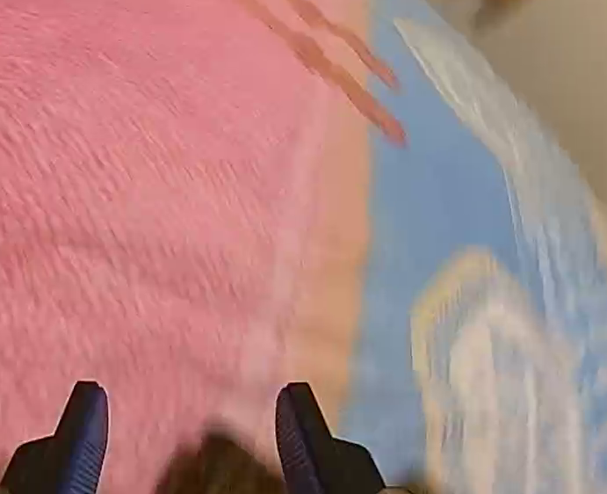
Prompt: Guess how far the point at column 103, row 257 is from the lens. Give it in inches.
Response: 8.1in

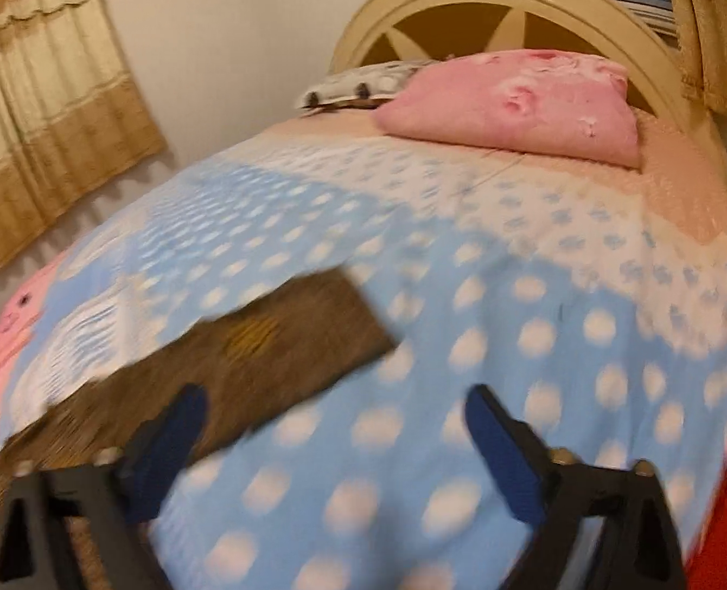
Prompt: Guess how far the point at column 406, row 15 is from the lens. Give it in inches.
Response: 34.7in

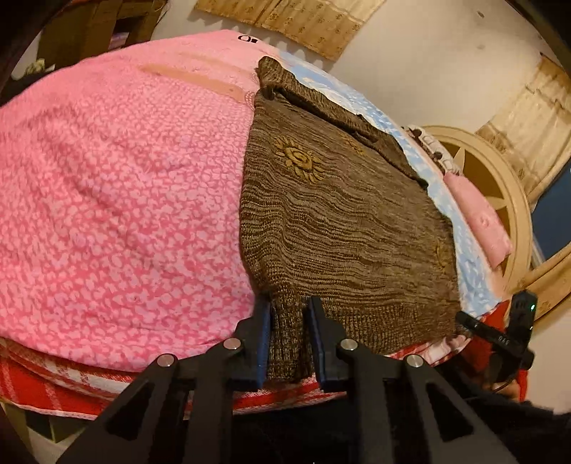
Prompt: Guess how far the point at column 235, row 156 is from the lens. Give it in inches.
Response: 5.7in

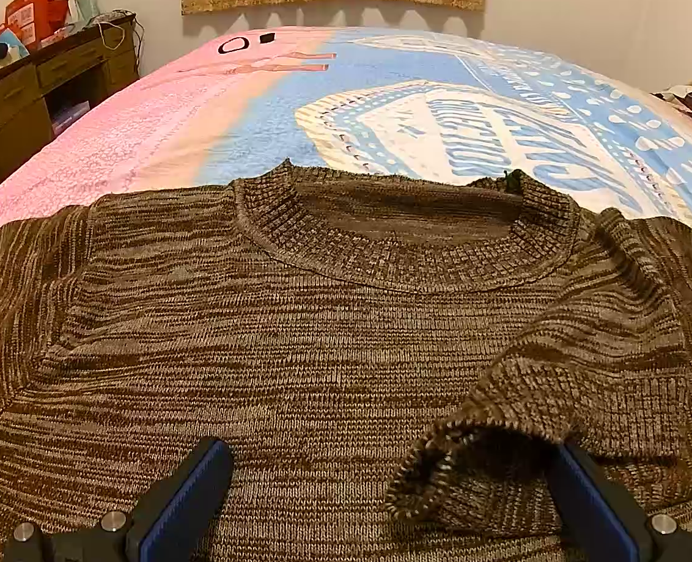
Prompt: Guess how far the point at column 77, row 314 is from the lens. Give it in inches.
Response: 5.2in

